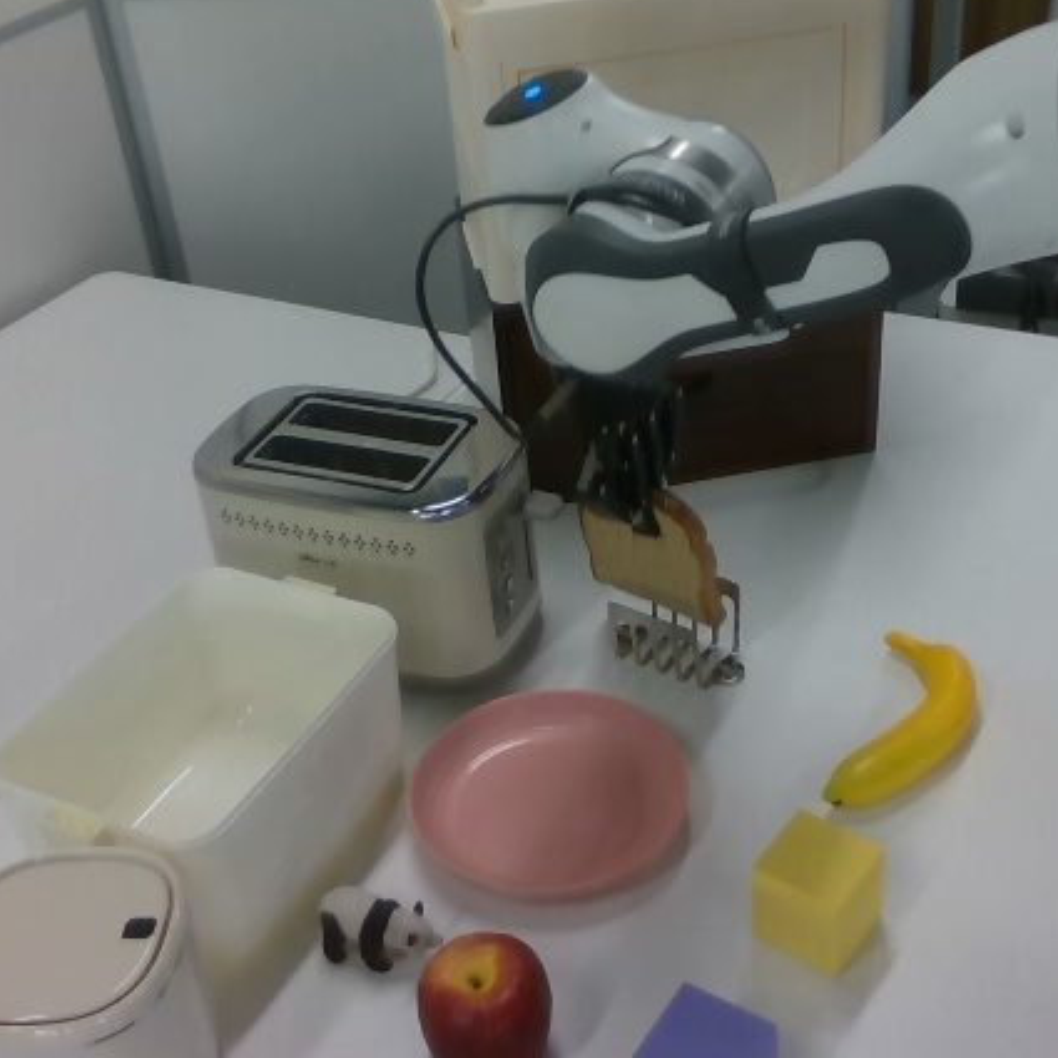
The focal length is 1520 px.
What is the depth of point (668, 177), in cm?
85.6
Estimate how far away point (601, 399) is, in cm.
101.1
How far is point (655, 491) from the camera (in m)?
1.11
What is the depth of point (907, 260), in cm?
73.3
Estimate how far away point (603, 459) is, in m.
1.04
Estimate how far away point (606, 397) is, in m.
1.01
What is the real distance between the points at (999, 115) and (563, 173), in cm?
27.8
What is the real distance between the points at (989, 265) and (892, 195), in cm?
6.5
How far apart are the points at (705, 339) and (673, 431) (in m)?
0.29
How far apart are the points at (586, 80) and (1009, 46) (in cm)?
26.3
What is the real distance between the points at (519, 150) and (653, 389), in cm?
20.4
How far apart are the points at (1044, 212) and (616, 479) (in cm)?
43.0
